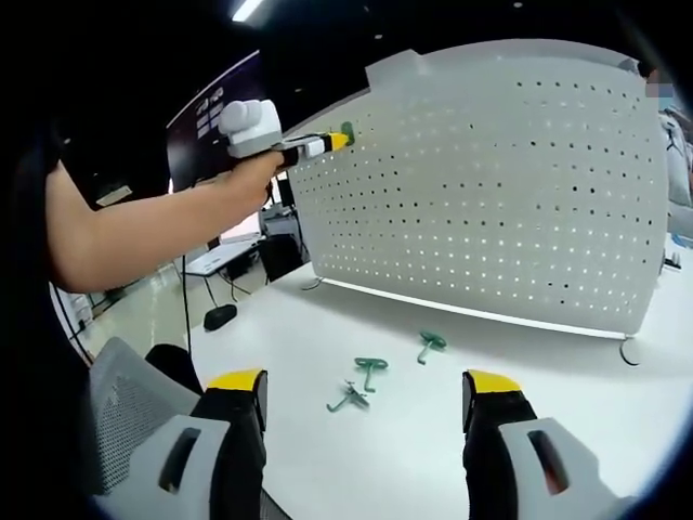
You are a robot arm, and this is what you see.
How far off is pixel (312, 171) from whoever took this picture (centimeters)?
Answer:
44.5 cm
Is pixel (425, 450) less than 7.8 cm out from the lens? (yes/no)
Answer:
no
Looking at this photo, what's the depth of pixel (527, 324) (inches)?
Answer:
10.7 in
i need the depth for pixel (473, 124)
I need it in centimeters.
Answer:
22.0 cm
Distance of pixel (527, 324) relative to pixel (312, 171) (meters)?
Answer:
0.487 m
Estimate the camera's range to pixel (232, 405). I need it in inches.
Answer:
2.7 in
